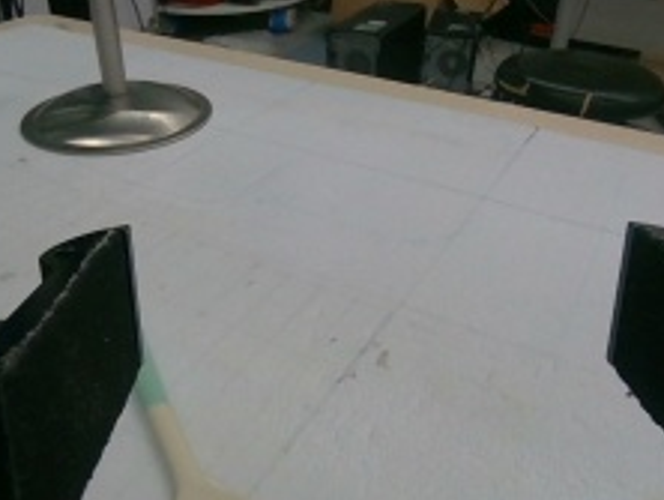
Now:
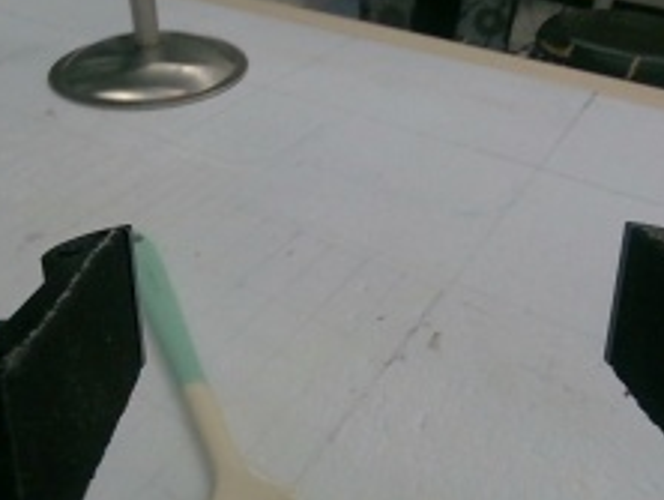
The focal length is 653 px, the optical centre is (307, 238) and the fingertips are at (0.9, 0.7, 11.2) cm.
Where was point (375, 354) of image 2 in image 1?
[327, 373]
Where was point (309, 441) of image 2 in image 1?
[265, 453]
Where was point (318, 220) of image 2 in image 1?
[277, 252]
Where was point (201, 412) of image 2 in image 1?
[165, 431]
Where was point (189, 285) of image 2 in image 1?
[154, 316]
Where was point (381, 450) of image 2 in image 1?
[332, 459]
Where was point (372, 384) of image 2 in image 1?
[324, 400]
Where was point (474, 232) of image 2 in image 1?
[421, 258]
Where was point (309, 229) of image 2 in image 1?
[268, 260]
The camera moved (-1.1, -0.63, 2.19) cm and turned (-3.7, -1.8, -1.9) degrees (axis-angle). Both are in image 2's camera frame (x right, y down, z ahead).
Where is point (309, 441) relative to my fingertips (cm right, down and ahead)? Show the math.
In image 1: (265, 453)
Lens distortion: small
Without the rotation = (265, 453) rotated by (3.7, 1.8, 1.9) degrees = (280, 406)
Disparity in y = 406 - 441 = -35 px
Pixels from centre = 406 - 238 = 168 px
Depth = (focal length * move down - pixels from centre * move ahead) / disparity = (653 * (-0.63) - 168 * 2.19) / (-35) = (-411.39 - 367.92) / (-35) = -779.31 / (-35) = 22.3 cm
Right of the camera = (x - centre x) * depth / focal length = (309 - 307) * 22.3 / 653 = 0.1 cm
Down from the camera = (y - centre y) * depth / focal length = (441 - 238) * 22.3 / 653 = 6.9 cm
From the fingertips = (right, down, depth) - fingertips = (0.1, 6.9, 22.3) - (0.9, 0.7, 11.2) = (-0.8, 6.2, 11.1) cm
Would closing now pinch that exact spot? no
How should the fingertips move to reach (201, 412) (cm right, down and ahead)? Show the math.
In image 1: (165, 431)
Lens distortion: small
Without the rotation = (165, 431) rotated by (3.7, 1.8, 1.9) degrees = (183, 381)
Disparity in y = 381 - 412 = -31 px
Pixels from centre = 381 - 238 = 143 px
Depth = (focal length * move down - pixels from centre * move ahead) / disparity = (653 * (-0.63) - 143 * 2.19) / (-31) = (-411.39 - 313.17) / (-31) = -724.56 / (-31) = 23.4 cm
Right of the camera = (x - centre x) * depth / focal length = (201 - 307) * 23.4 / 653 = -3.8 cm
Down from the camera = (y - centre y) * depth / focal length = (412 - 238) * 23.4 / 653 = 6.2 cm
From the fingertips = (right, down, depth) - fingertips = (-3.8, 6.2, 23.4) - (0.9, 0.7, 11.2) = (-4.7, 5.5, 12.2) cm
Would closing now pinch that exact spot? no
